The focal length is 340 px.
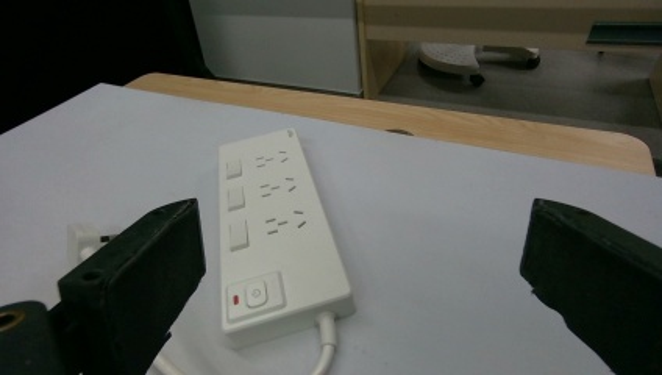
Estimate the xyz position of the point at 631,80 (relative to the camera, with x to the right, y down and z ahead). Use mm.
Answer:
(1355, -480, 1518)

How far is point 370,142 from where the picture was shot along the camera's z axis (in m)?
0.375

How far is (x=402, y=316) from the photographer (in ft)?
0.741

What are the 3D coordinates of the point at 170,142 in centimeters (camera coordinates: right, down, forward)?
(-20.2, -5.6, 42.8)

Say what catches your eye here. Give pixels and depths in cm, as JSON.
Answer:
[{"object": "power strip", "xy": [272, 235], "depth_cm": 26.1}]

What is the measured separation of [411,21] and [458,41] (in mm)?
195

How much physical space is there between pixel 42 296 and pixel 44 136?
1.050ft

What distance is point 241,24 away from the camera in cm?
159.2

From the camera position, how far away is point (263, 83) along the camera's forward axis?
5.803 ft

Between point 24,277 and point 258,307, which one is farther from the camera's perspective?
point 24,277

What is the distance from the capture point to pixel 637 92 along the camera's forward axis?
1.438 m

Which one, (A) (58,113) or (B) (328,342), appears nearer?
(B) (328,342)

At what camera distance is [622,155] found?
33.8 centimetres

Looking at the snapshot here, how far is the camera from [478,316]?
21.9cm

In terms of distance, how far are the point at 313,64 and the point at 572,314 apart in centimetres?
161.7

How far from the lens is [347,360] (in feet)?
0.689

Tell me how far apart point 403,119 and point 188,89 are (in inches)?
15.21

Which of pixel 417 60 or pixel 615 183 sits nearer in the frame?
pixel 615 183
